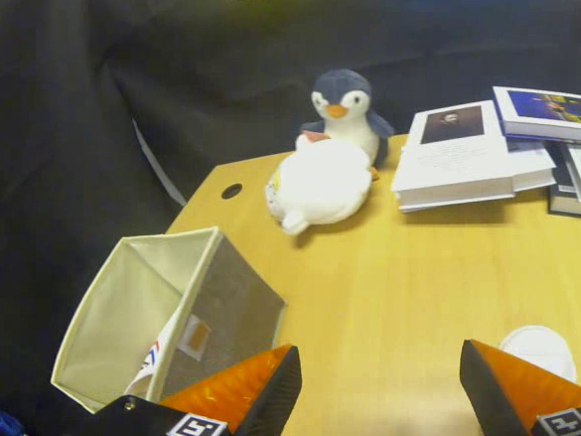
table in view ... Y
true distance the spot at x=566, y=153 to the spot at x=573, y=68 ... 34 cm
lens-to-spot at x=472, y=96 distance ... 61 cm
